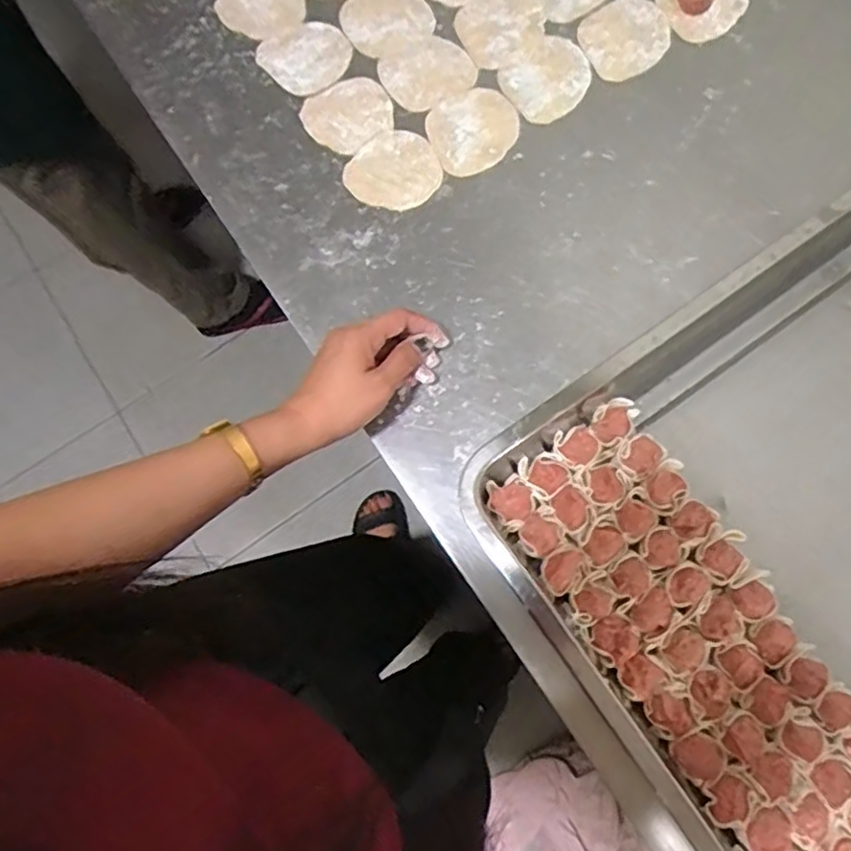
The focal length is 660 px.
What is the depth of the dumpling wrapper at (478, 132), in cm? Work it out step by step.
Opposite edges: (433, 151), (516, 110)
Real size ≈ 8.0 cm
Size in the image = √((516 − 433)² + (151 − 110)²) = 93 px
Depth = focal length × real size / size in the image = 660 × 8.0 / 93 = 56.8 cm
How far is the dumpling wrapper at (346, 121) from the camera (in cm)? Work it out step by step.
Opposite edges: (311, 138), (383, 89)
Real size ≈ 7.7 cm
Size in the image = √((383 − 311)² + (138 − 89)²) = 87 px
Depth = focal length × real size / size in the image = 660 × 7.7 / 87 = 58.4 cm
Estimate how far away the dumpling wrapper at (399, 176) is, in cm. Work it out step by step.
Opposite edges: (342, 172), (443, 172)
Real size ≈ 8.7 cm
Size in the image = 443 − 342 = 101 px
Depth = focal length × real size / size in the image = 660 × 8.7 / 101 = 56.9 cm
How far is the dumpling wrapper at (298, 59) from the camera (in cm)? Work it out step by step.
Opposite edges: (269, 76), (349, 40)
Real size ≈ 7.9 cm
Size in the image = √((349 − 269)² + (76 − 40)²) = 88 px
Depth = focal length × real size / size in the image = 660 × 7.9 / 88 = 59.2 cm
